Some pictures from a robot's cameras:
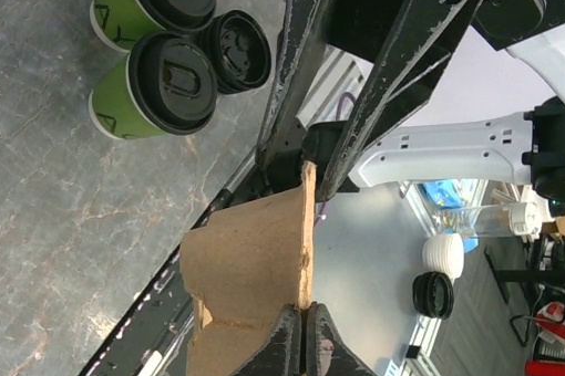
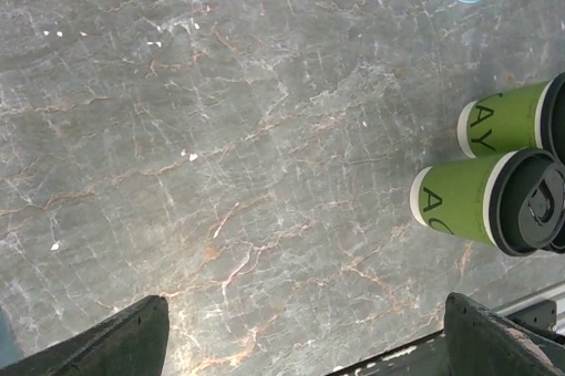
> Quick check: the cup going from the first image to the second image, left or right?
right
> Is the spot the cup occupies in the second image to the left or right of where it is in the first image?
right
